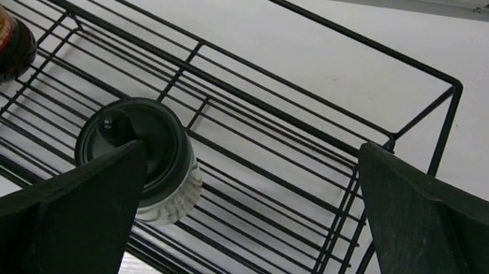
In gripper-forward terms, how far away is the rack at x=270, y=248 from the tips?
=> That'd be 6 cm.
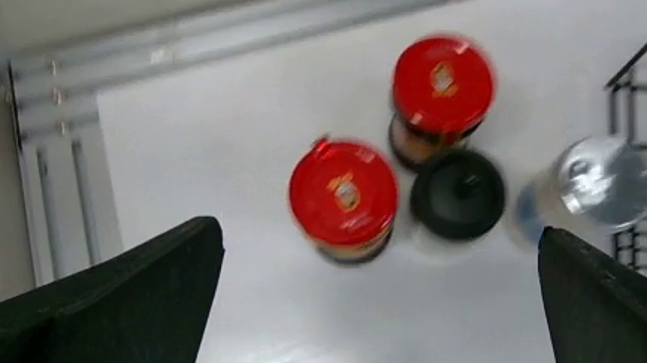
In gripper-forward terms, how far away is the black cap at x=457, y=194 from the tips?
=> That'd be 14 cm.
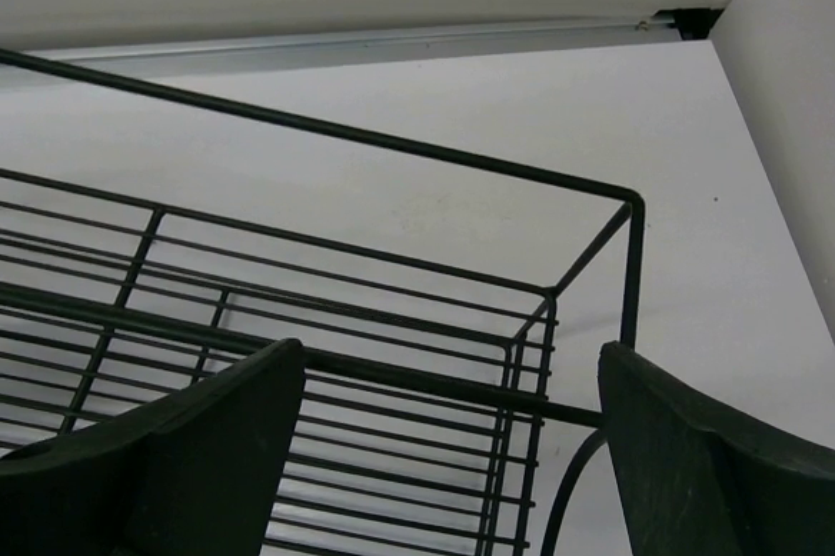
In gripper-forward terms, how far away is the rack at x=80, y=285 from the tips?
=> That'd be 17 cm.
